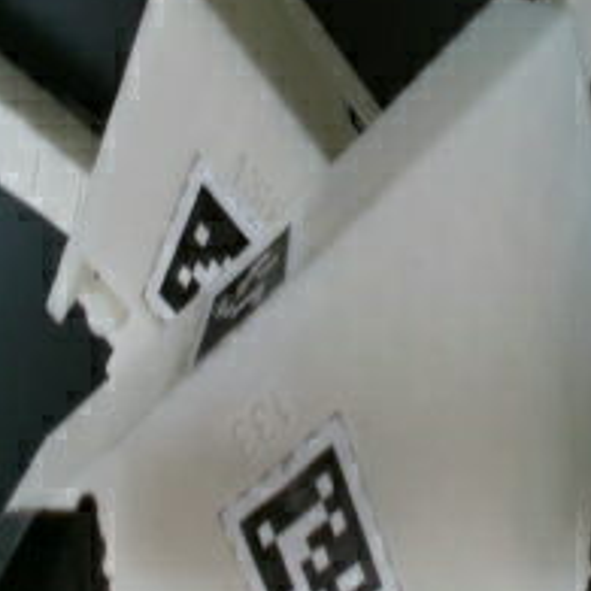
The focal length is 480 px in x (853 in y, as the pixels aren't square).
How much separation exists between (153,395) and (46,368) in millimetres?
225

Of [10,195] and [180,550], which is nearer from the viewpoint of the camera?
[180,550]

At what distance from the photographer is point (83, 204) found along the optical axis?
0.110m

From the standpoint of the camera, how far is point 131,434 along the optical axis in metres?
0.084

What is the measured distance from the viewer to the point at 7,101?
0.221 meters

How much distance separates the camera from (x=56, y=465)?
91mm

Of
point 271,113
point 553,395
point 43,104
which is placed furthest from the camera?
point 43,104

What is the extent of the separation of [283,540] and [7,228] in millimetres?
237

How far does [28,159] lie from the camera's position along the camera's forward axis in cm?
22.1

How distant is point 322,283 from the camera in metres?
0.076

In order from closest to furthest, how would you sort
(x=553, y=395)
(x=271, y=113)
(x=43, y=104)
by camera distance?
1. (x=553, y=395)
2. (x=271, y=113)
3. (x=43, y=104)

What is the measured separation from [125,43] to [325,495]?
0.198 metres

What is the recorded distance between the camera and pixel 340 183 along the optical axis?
0.291ft

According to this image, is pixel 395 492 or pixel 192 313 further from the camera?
pixel 192 313

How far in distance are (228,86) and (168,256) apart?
0.027 metres

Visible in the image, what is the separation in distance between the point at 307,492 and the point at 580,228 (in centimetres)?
5.0

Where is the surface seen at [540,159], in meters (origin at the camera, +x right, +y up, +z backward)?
(0.036, 0.011, -0.070)

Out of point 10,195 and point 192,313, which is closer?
point 192,313

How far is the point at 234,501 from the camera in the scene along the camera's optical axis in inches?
3.38

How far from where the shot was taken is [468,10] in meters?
0.221

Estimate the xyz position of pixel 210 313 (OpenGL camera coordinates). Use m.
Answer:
(-0.017, -0.002, -0.096)

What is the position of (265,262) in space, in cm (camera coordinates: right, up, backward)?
(-0.6, 0.4, -9.4)

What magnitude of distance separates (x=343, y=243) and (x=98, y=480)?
50mm
